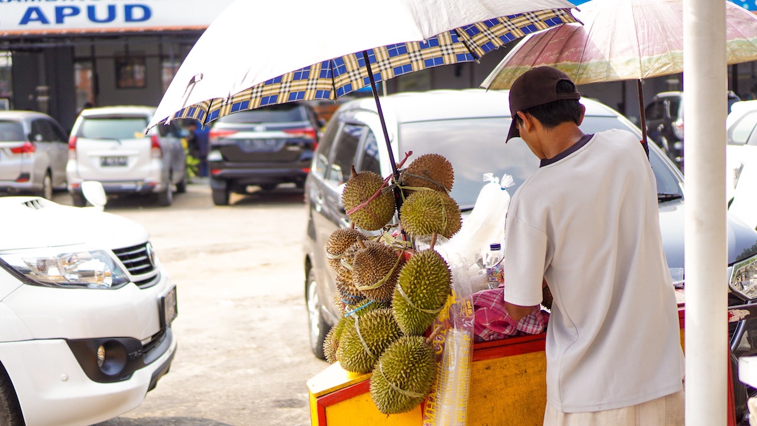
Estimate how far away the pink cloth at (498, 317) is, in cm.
239.6
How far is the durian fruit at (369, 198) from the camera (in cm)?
256.1
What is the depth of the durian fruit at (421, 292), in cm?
224.0
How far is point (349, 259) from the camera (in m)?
2.492
